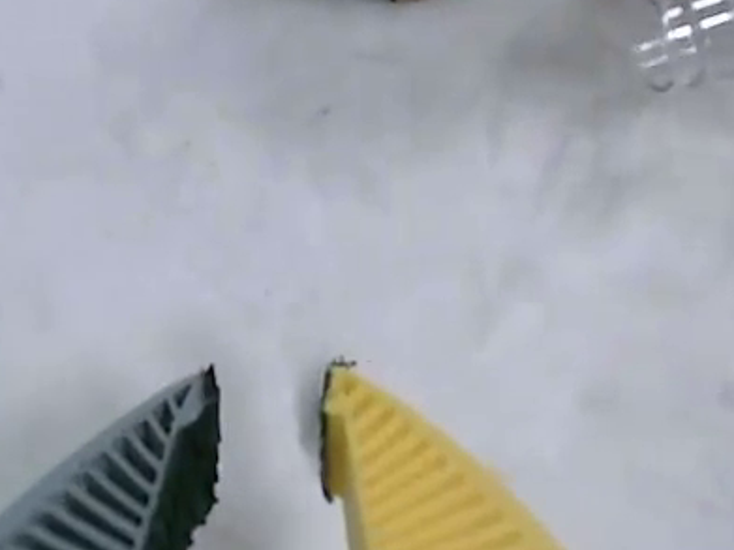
Operator: Tell me how far it is between the point at x=612, y=357 and the point at x=573, y=275. (Unit: inches) Answer in JSON.
Robot: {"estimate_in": 0.6}
Operator: Tell me the distance between the point at x=547, y=515 and the point at x=164, y=85. (Unit: inches) Answer in JSON.
Robot: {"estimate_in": 4.5}
Operator: Check: the point at x=164, y=85 nearer than 5 inches to camera? Answer in JSON.
Robot: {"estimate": false}
Operator: What depth does the camera see the point at x=498, y=98 at in inches? Answer in JSON.
Robot: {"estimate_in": 6.7}
Operator: Which is farther away in this picture, the point at x=387, y=17 or the point at x=547, y=515? Answer in JSON.
Robot: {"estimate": "point at x=387, y=17"}
